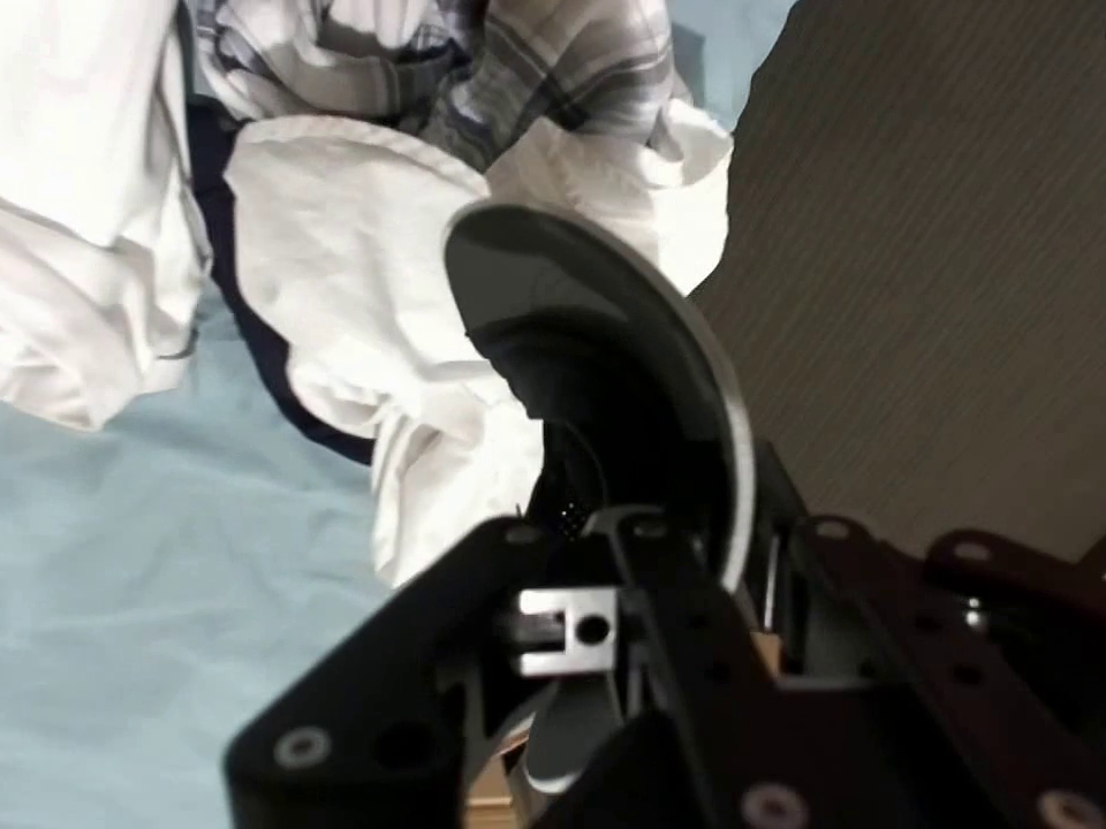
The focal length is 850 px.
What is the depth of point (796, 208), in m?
1.55
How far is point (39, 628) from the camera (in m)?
0.66
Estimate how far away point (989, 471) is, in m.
2.18
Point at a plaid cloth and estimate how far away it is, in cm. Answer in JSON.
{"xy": [451, 70], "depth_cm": 42.6}
